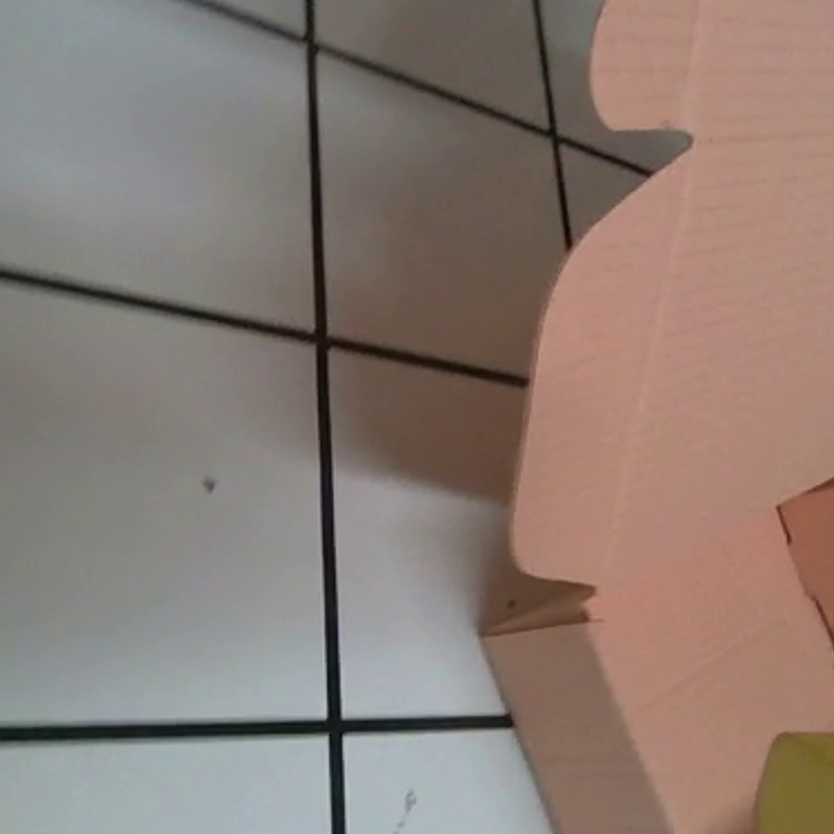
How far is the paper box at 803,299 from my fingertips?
Something like 172 mm.
